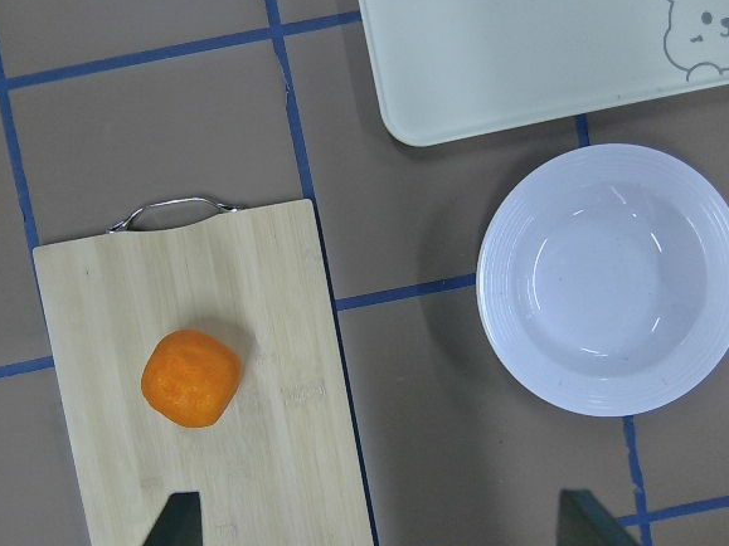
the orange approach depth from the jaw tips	273 millimeters
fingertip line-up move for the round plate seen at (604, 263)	right by 222 millimeters / up by 47 millimeters
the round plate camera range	502 millimeters
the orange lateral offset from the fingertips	left by 116 millimeters
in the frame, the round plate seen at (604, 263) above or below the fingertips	above
